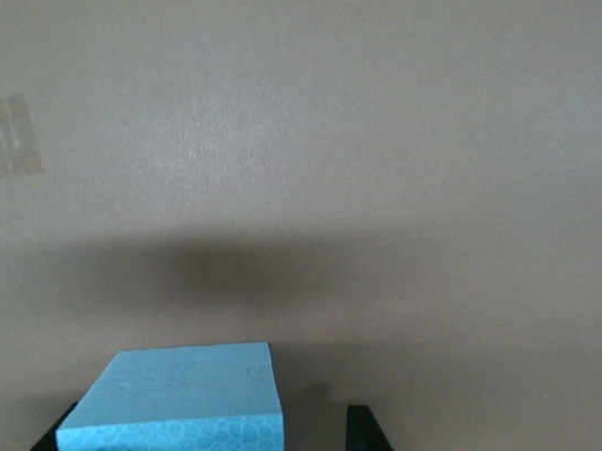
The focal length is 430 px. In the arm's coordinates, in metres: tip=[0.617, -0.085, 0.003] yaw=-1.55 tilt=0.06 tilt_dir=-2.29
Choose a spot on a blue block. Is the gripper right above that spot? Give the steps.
Blue block: at (180, 433)
Going straight down, the gripper lands at: (222, 414)
Gap right in the image: about -0.010 m
Gap up in the image: about 0.020 m (measured parallel to the ground, though from here the point appears below the landing spot)
Image right, in the arm's axes = (cos(yaw), sin(yaw)) = (cos(-1.55), sin(-1.55)) = (0.021, -1.000)
Image up, in the arm's axes = (-sin(yaw), cos(yaw)) = (1.000, 0.021)
Move = gap right * image right + gap up * image up = -0.010 * (0.021, -1.000) + 0.020 * (1.000, 0.021) = (0.020, 0.010) m
Goal = tip + move = (0.617, -0.085) + (0.020, 0.010) = (0.637, -0.075) m
Distance to move = sqrt(0.020^2 + 0.010^2) = 0.022 m
Lined up (within 0.02 m)? 0.022 >= 0.02, so no
